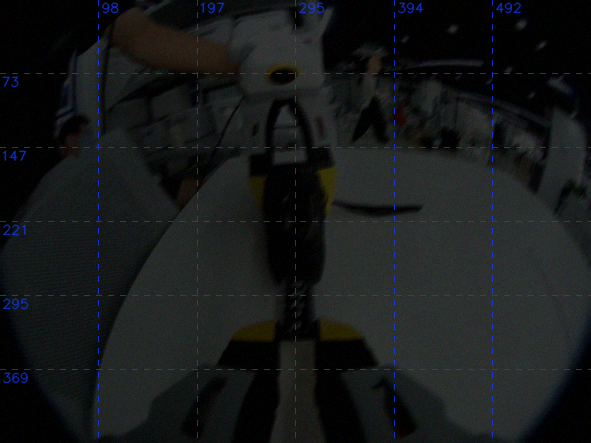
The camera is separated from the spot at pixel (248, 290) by 0.163 m.
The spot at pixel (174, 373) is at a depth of 0.095 m.
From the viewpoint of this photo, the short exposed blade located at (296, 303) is 0.128 m away.
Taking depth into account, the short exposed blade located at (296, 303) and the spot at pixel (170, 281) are 0.141 m apart.
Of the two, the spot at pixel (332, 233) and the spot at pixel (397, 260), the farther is the spot at pixel (332, 233).
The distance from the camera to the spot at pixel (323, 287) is 0.162 m.
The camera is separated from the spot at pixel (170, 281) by 0.169 m.
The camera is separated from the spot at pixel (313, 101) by 0.167 m.
